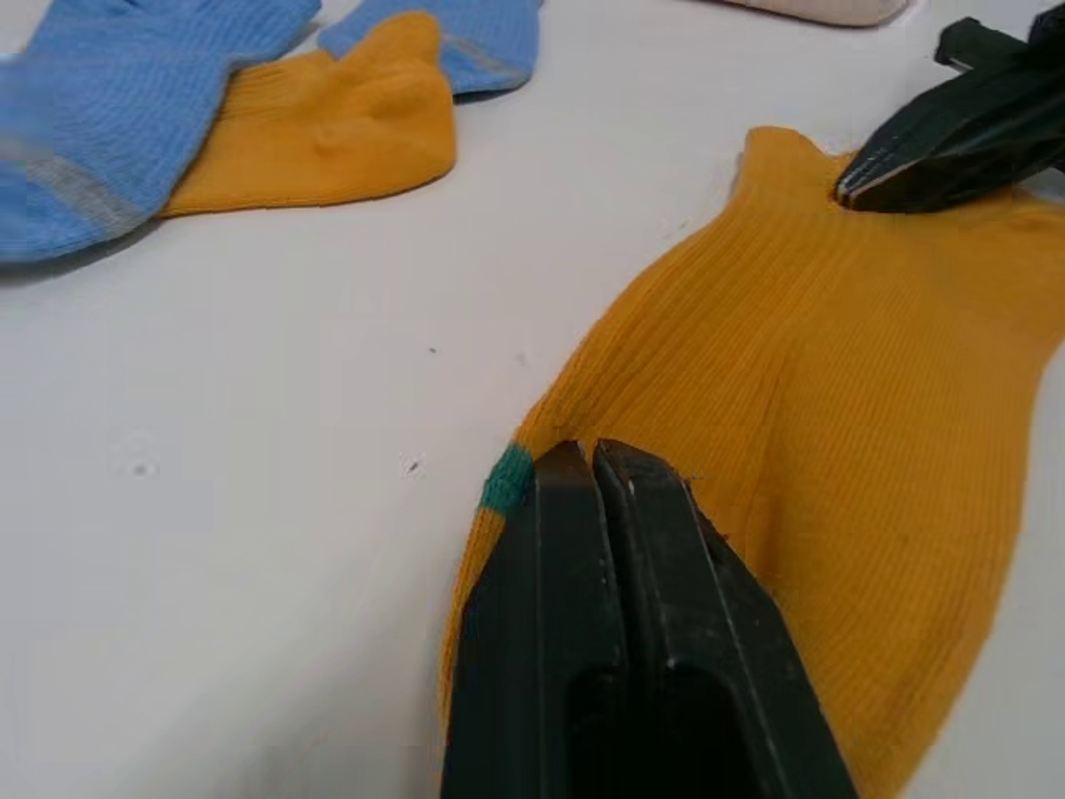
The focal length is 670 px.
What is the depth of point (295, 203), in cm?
17.1
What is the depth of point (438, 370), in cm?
12.9
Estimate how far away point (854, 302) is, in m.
0.139
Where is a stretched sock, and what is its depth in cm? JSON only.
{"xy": [490, 49], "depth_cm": 24.1}
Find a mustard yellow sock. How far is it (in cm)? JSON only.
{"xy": [312, 129], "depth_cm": 19.3}
